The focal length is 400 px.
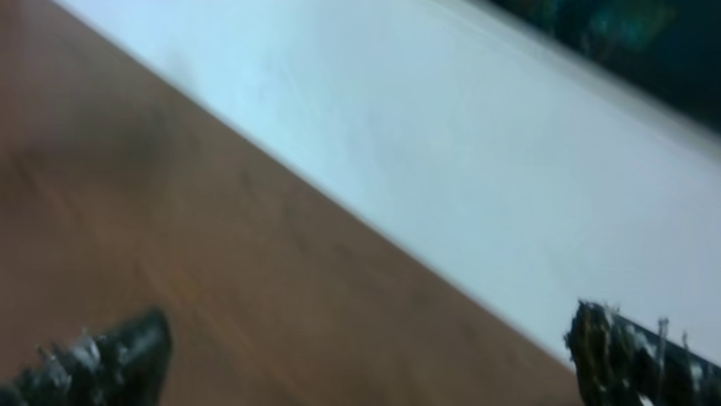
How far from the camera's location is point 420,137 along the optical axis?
2.042 ft

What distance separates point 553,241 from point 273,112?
50.7 cm

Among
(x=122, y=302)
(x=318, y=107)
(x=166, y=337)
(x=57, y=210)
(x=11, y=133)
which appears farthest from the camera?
(x=318, y=107)

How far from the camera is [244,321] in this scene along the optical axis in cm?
44.6

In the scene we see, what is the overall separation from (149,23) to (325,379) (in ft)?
2.358

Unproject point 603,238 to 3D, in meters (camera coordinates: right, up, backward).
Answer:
(0.348, -0.050, -0.569)

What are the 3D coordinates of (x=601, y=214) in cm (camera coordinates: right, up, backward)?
(34.0, -1.6, -56.0)

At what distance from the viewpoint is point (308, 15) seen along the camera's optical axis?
62.4 centimetres

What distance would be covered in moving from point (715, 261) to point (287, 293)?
1.856 ft

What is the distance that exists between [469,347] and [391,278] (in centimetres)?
14.8

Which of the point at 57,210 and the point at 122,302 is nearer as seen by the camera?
the point at 122,302

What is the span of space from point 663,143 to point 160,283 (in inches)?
24.88

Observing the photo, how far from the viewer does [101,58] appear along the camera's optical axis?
728mm

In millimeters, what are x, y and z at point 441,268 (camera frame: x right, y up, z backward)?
(139, -113, -688)

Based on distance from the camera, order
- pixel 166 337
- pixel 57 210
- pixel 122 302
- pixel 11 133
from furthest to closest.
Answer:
pixel 11 133
pixel 57 210
pixel 122 302
pixel 166 337

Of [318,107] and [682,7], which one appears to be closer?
[682,7]

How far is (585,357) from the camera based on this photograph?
89 millimetres

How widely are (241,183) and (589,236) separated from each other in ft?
1.735

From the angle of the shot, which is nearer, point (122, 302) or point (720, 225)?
point (122, 302)

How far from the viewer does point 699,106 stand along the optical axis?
0.487m

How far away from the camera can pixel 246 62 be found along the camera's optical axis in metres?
0.697

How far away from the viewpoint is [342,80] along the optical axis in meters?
0.639

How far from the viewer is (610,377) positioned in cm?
8.1
